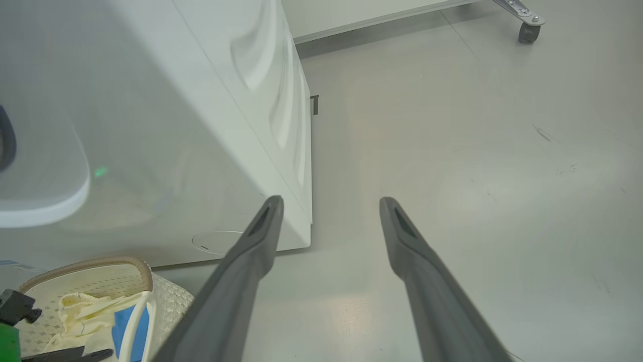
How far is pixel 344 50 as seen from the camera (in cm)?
75.1

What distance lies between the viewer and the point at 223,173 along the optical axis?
0.721ft

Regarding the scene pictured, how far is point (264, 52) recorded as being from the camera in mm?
316

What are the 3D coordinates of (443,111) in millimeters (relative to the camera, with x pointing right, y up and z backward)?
(260, 141, -514)

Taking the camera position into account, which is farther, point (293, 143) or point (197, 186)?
point (293, 143)

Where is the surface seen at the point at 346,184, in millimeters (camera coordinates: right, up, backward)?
(52, -10, -467)

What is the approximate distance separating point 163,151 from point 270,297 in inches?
10.93

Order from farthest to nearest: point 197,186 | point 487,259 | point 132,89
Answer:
point 487,259, point 197,186, point 132,89

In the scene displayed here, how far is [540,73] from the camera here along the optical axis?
1.674 feet

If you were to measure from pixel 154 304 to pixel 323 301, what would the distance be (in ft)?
0.696

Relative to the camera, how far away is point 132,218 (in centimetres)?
27.8

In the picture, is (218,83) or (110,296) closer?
(218,83)

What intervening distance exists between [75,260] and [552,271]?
694 millimetres

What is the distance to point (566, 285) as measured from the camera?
29.4cm

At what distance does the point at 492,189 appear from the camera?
15.43 inches

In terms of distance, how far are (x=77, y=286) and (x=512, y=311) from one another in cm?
60.1

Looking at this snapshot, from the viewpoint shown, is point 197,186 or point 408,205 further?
point 408,205

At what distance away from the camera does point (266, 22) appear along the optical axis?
13.49 inches

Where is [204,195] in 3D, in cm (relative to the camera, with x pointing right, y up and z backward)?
(-11.4, -1.6, -24.8)

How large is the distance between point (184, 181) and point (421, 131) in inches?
17.22

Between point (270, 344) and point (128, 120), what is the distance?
1.064ft

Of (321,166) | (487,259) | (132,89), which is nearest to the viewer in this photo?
(132,89)

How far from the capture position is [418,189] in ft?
1.393
